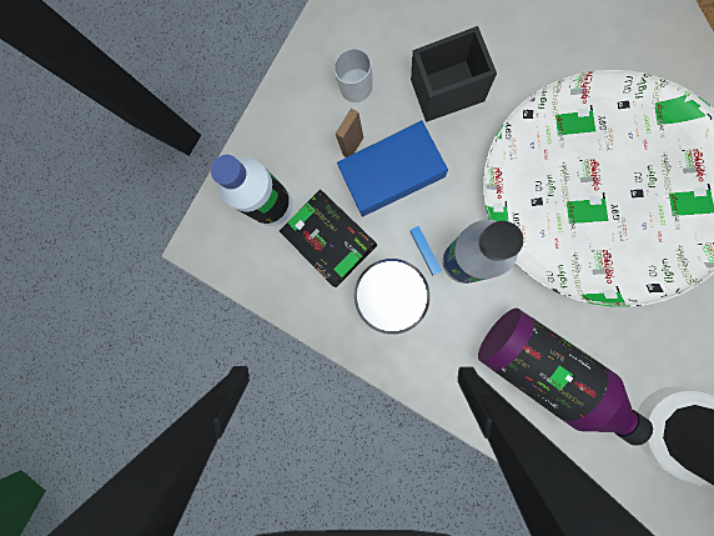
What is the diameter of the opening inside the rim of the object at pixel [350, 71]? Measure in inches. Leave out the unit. 1.7
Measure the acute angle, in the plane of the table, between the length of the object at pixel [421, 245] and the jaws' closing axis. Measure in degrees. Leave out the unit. 65
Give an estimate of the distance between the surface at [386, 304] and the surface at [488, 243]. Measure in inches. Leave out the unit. 5.5
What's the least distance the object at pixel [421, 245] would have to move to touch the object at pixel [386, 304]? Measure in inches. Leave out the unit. 0.5
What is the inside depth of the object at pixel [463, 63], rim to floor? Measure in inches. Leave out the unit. 1.7
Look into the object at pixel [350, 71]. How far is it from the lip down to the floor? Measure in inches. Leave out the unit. 1.3
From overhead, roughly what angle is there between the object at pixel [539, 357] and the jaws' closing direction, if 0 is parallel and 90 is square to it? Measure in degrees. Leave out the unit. 36
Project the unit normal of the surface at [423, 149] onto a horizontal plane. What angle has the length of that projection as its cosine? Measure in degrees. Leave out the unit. 90
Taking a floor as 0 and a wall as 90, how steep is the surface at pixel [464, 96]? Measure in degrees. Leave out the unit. 90
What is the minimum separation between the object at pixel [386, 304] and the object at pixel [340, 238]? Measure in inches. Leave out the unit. 0.5
